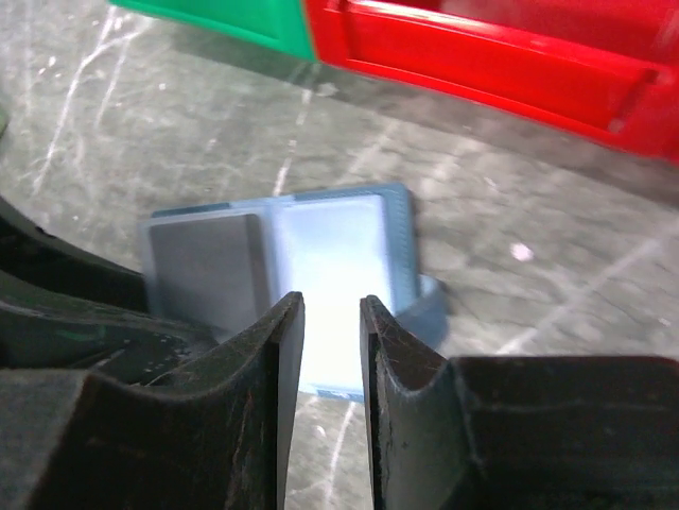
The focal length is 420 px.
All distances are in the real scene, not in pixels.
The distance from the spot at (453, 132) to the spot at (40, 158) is 28.9 cm.
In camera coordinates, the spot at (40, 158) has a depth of 29.3 cm.
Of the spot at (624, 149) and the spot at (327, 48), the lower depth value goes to the spot at (624, 149).
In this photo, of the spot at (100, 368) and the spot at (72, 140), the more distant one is the spot at (72, 140).
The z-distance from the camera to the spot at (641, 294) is 15.4 cm.
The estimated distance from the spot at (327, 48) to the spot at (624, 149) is 10.3 cm.
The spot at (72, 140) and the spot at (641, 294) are 33.0 cm apart.
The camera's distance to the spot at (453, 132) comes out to 17.3 cm.
